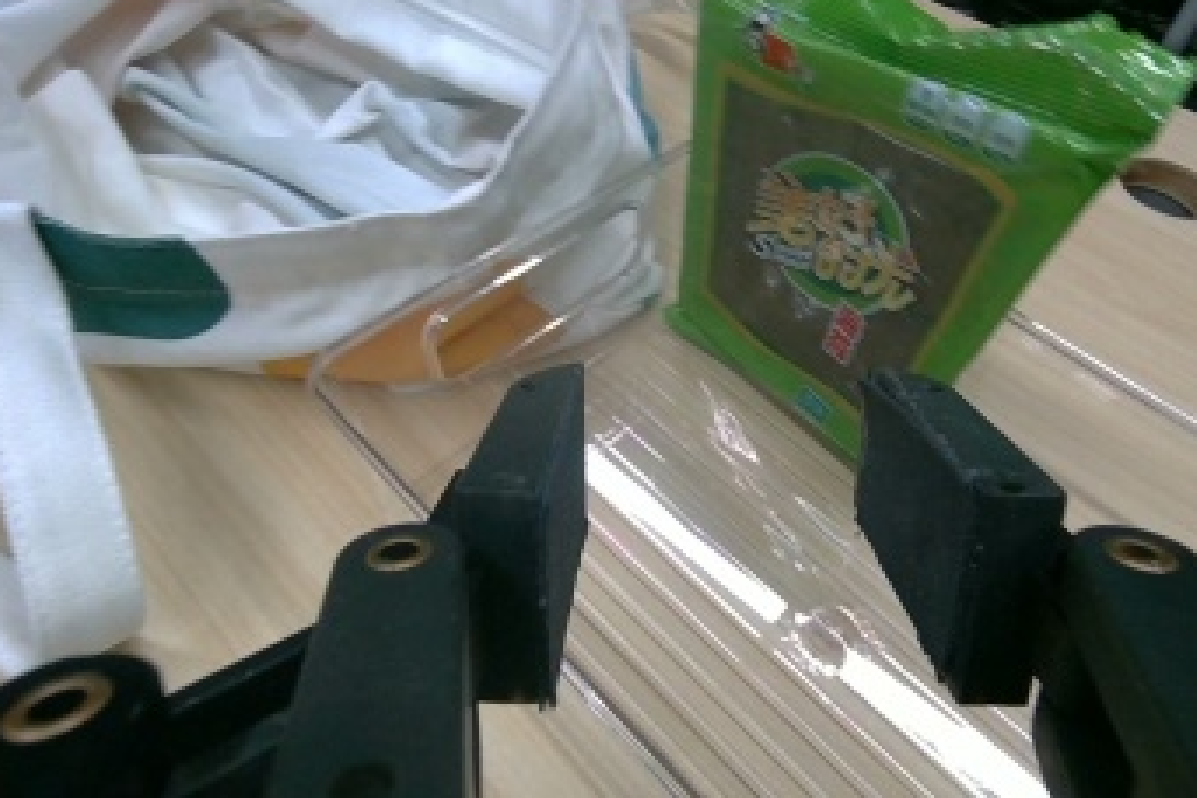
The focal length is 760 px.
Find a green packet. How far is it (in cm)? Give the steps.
Pixel: (911, 145)
Opposite edges: (702, 23), (1032, 270)
Span in the image = sqrt((1032 - 702)^2 + (270 - 23)^2) = 412 px
Real span ≈ 10.4 cm
Distance from the camera = focal length * real span / span in the image = 760 * 10.4 / 412 = 19.2 cm
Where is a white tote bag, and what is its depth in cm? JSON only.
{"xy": [243, 141], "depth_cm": 31.8}
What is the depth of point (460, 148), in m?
0.330
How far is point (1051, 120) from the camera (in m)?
0.157
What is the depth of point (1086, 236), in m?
0.355
